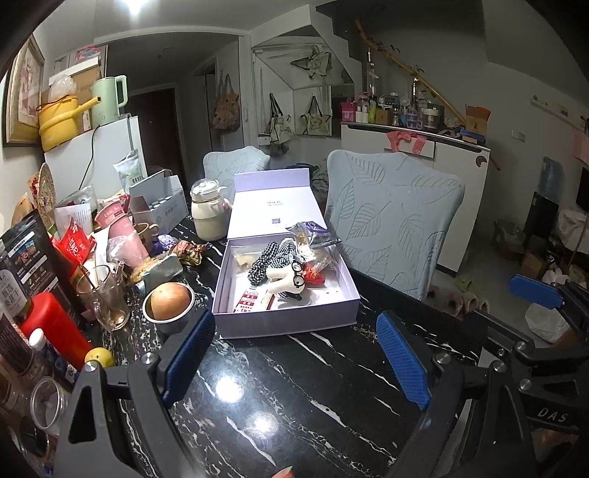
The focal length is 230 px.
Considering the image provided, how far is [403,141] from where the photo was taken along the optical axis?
4.211 ft

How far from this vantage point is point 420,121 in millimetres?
1328

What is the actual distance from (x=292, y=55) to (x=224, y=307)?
2573mm

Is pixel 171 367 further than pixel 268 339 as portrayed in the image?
No

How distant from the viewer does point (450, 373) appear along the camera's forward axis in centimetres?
5.8

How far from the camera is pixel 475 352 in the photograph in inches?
10.07

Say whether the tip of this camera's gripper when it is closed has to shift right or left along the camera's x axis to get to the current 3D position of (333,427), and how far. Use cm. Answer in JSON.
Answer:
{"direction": "right", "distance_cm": 4.9}

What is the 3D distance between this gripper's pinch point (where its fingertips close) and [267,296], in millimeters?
274

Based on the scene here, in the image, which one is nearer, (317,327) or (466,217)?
(317,327)

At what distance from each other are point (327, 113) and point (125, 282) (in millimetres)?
2724

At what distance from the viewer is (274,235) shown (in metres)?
0.494

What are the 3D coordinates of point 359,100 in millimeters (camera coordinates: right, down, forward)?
(569, -1270, 1578)

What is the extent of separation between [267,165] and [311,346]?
525mm

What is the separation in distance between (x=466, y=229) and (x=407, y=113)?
0.985 meters

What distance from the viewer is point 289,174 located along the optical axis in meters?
0.648

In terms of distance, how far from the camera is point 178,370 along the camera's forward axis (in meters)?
0.068

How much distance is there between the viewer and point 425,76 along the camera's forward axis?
1.205 metres

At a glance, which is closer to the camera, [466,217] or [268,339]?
[268,339]

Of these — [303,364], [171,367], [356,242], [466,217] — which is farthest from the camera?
[466,217]

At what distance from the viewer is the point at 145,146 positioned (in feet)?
9.279

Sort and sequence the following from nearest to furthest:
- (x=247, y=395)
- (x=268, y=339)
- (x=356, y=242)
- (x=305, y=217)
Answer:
(x=247, y=395) → (x=268, y=339) → (x=305, y=217) → (x=356, y=242)

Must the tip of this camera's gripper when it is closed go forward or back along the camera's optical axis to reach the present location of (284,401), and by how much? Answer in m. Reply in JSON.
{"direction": "forward", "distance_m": 0.113}

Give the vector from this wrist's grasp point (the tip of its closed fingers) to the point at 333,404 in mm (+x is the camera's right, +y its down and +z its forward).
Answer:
(51, 165, 105)

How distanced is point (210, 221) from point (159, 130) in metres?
3.594

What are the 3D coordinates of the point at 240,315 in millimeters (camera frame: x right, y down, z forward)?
(-76, 96, 307)

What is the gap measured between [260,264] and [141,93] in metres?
3.936

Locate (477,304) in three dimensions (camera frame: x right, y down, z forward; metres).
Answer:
(1.230, 0.375, 1.107)
